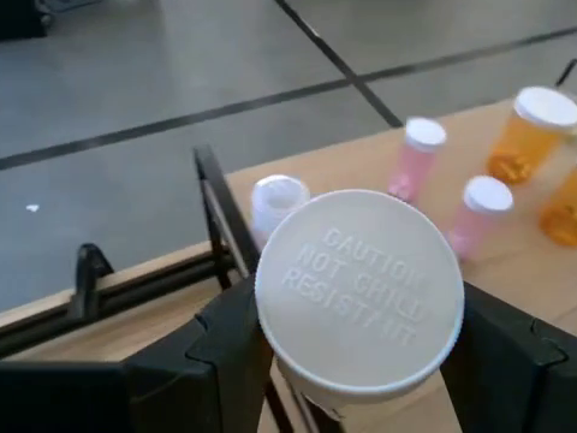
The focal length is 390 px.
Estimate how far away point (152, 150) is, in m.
1.65
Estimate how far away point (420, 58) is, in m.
2.30
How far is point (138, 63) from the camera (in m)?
2.03
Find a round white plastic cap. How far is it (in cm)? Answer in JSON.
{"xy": [358, 292], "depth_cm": 7.9}
